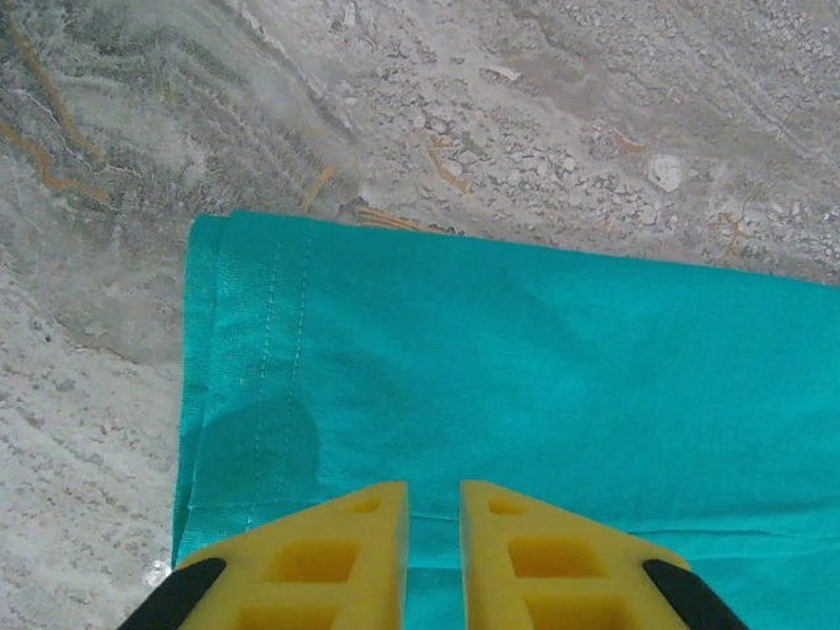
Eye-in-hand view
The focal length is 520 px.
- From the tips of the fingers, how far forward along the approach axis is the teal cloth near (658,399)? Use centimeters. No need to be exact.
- ~5 cm
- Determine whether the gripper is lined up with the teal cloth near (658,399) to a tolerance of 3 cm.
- no
